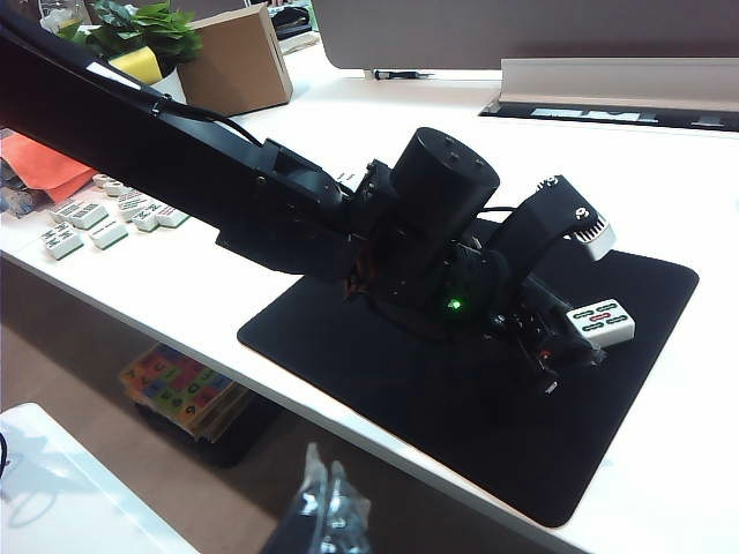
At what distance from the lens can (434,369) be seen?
1.511ft

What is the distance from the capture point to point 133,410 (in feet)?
5.005

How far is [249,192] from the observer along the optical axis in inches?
12.01

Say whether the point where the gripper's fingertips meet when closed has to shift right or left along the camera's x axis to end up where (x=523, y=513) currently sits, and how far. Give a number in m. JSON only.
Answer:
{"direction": "right", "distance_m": 0.107}

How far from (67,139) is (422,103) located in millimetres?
741

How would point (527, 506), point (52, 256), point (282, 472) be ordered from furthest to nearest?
point (282, 472) > point (52, 256) > point (527, 506)

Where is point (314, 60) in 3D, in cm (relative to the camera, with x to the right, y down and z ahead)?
(-15.2, -53.0, 129.9)

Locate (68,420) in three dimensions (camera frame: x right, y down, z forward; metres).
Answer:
(-0.903, 0.427, 1.549)

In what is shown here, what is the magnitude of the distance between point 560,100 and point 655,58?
0.139m

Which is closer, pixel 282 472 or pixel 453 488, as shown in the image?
pixel 453 488

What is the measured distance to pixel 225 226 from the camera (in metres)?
0.319

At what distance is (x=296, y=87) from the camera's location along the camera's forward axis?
3.844 ft

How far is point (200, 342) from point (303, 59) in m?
0.977

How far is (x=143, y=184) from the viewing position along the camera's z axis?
0.996 ft

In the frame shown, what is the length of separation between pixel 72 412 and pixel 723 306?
1689mm

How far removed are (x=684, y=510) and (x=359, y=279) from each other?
253mm

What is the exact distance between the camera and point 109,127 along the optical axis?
282 millimetres

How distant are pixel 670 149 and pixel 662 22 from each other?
0.691 ft

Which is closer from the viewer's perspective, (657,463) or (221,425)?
(657,463)

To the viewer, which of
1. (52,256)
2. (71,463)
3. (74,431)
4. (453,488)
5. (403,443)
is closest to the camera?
(453,488)

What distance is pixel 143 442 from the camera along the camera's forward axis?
1.424 meters

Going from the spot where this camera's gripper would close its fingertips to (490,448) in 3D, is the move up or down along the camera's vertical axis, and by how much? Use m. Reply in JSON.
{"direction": "down", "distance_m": 0.091}

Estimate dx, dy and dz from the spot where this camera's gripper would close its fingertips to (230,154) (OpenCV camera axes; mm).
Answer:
(-73, -105, 199)

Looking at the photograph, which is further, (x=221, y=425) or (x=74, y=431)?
(x=74, y=431)

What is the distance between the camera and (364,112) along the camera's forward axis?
3.175 feet

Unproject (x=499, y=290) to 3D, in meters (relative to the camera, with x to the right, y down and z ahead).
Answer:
(0.087, 0.011, 0.369)

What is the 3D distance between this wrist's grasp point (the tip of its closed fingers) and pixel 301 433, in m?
1.311
